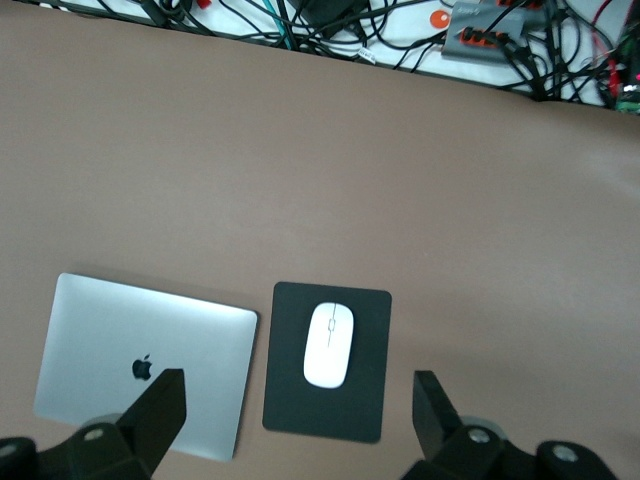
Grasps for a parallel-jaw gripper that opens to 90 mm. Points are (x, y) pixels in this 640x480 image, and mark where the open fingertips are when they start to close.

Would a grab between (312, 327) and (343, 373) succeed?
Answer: No

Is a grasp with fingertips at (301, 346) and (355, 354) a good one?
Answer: Yes

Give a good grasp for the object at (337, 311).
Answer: [[301, 338], [357, 348]]

